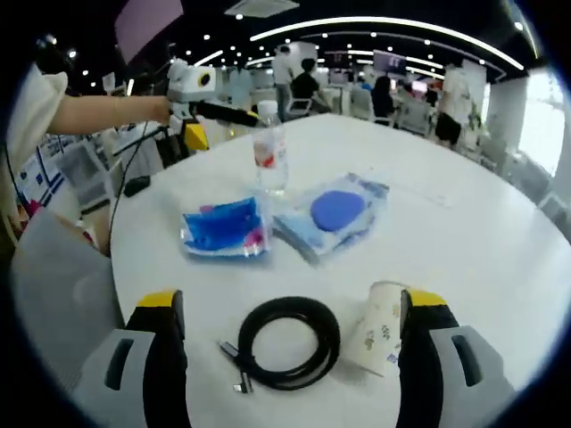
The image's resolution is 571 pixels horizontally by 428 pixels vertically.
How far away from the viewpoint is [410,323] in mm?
62

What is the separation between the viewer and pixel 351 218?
29.5 cm

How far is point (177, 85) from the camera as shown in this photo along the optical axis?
0.211m

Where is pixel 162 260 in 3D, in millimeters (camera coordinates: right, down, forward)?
(-200, 80, 243)

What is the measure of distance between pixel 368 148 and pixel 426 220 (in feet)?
1.157

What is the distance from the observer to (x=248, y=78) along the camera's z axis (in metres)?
3.985

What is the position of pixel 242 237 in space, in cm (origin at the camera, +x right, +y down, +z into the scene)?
(-6.5, 3.7, 25.2)

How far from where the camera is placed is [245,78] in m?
3.966

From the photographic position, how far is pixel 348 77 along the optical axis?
2622mm

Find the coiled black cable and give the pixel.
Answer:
(290,342)

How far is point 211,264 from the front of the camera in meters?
0.242

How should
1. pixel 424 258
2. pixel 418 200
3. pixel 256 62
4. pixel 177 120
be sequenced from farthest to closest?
pixel 256 62, pixel 418 200, pixel 424 258, pixel 177 120

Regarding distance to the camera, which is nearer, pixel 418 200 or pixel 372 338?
pixel 372 338

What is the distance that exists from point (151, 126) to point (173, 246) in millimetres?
531

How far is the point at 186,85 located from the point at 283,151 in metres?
0.205

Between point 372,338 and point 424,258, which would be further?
point 424,258

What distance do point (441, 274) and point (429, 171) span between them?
0.377m

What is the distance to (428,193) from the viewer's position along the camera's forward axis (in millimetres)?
355
